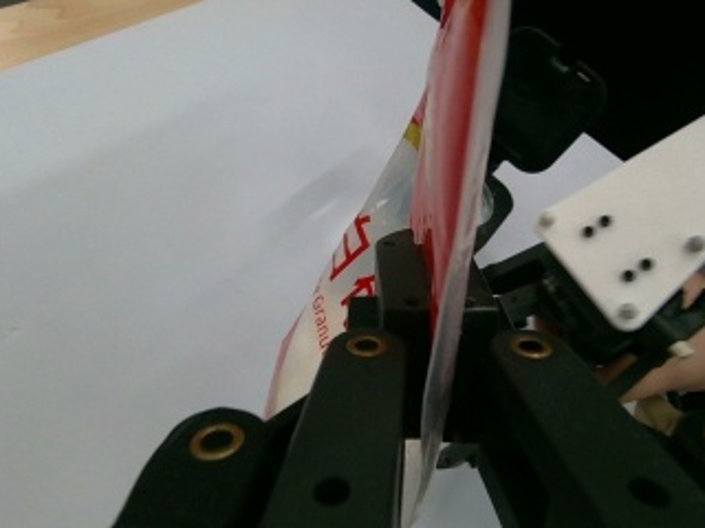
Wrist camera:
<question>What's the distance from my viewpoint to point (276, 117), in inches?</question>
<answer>15.5 in</answer>
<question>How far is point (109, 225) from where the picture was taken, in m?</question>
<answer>0.302 m</answer>
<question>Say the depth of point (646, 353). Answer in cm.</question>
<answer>20.8 cm</answer>
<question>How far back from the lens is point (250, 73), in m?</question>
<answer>0.409 m</answer>
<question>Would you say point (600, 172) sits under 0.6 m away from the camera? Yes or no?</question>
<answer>yes</answer>
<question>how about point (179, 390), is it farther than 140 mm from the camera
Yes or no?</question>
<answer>yes</answer>
